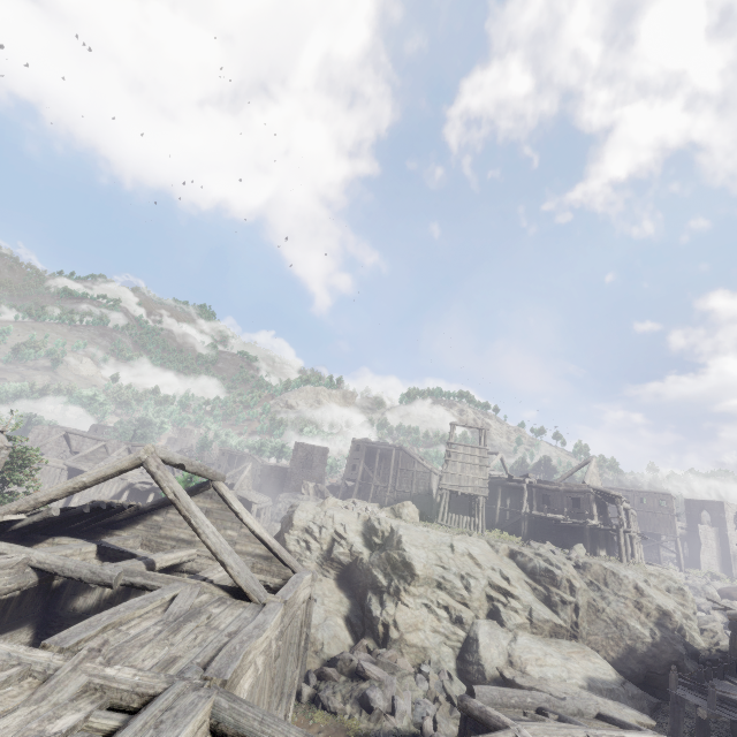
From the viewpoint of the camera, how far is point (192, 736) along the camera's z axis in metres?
4.39

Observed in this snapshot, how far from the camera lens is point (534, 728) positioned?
9102mm

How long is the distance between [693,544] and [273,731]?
85375mm

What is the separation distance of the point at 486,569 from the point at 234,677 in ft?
60.4

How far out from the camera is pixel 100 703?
4715mm

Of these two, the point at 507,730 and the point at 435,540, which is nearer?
the point at 507,730

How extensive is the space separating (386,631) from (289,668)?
8.45 m

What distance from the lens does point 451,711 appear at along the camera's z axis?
14469 mm

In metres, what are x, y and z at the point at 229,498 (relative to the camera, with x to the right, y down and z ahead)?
(-5.50, 5.14, 14.61)

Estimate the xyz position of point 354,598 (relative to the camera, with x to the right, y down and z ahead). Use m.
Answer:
(-0.82, 13.11, 21.03)

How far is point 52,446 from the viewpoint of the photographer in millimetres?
51031

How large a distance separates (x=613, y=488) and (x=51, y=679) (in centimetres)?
6945

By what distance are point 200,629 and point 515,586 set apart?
60.3ft

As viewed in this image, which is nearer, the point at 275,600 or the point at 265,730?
the point at 265,730

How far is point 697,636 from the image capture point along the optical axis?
23.1 metres

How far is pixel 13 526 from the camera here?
33.0 feet

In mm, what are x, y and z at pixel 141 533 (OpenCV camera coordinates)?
(-8718, 6334, 14125)

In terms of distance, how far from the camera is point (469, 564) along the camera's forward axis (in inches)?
812

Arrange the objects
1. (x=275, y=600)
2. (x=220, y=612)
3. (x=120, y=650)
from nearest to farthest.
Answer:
1. (x=120, y=650)
2. (x=220, y=612)
3. (x=275, y=600)

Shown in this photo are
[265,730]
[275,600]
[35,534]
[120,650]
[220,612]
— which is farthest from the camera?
[35,534]

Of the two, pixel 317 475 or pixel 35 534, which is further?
pixel 317 475

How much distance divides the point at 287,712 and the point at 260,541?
5289 millimetres

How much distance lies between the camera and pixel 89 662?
16.9ft
